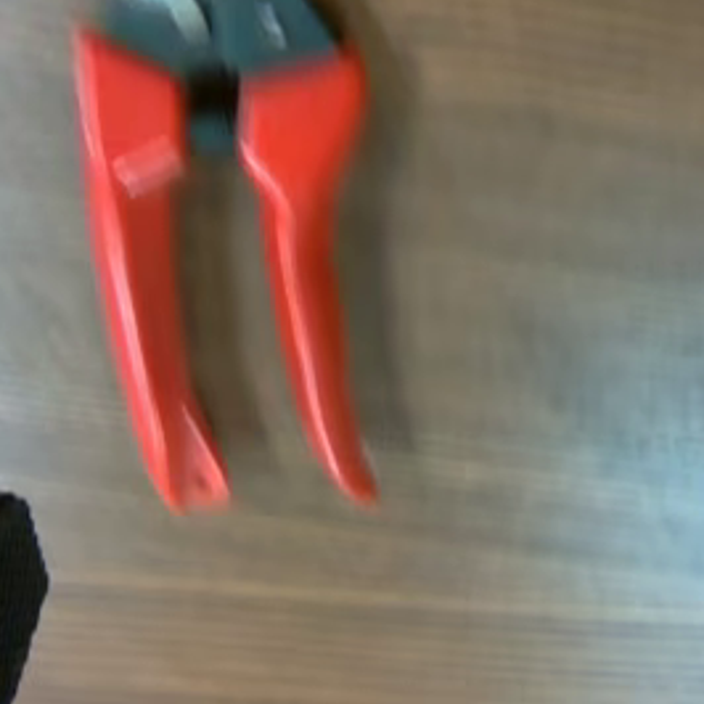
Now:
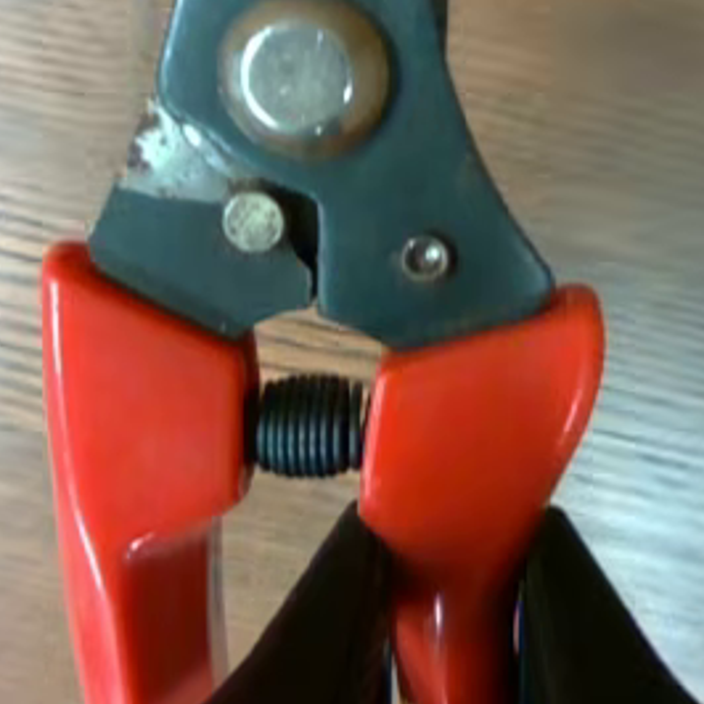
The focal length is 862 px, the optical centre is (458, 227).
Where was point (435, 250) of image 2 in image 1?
moved
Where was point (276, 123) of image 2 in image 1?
moved
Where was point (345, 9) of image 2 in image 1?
moved
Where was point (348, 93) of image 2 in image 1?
moved
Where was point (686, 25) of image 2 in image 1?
out of view
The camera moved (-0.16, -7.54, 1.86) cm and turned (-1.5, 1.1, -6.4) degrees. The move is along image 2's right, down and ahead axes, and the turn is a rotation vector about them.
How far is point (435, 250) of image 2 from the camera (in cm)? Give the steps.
Same point in image 1: it moved, so can't triangulate
Estimated depth ≈ 7.7 cm
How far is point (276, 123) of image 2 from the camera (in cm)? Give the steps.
Same point in image 1: it moved, so can't triangulate
Estimated depth ≈ 7.2 cm
